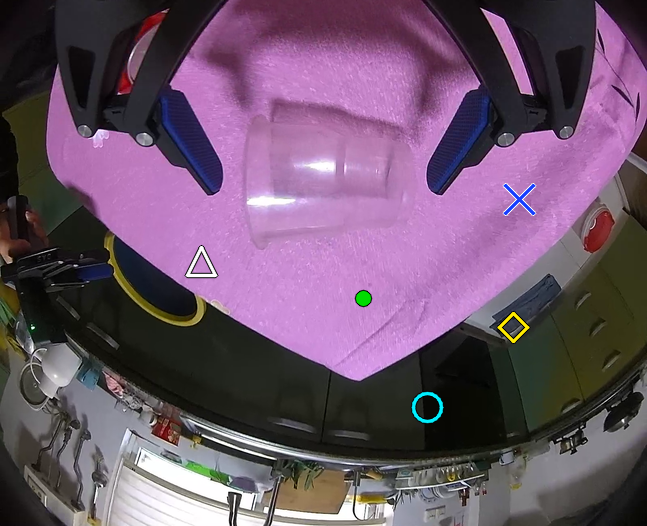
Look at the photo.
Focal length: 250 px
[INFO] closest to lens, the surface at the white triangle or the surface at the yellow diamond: surface at the white triangle
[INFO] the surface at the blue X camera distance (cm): 14
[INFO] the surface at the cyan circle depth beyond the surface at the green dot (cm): 56
